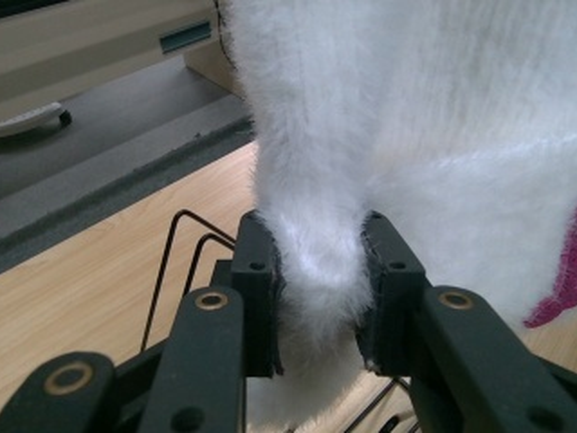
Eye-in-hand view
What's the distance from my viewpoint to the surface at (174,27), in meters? In this image, the depth of the surface at (174,27) is roughly 1.40 m.
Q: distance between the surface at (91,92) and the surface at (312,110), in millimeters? The surface at (91,92) and the surface at (312,110) are 2141 mm apart.
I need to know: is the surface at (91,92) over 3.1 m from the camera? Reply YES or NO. NO
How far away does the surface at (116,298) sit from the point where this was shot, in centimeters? In camera coordinates, the surface at (116,298) has a depth of 39 cm.
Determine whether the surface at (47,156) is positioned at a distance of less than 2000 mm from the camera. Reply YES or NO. YES
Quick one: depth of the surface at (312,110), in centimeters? From the lens, the surface at (312,110) is about 8 cm away.
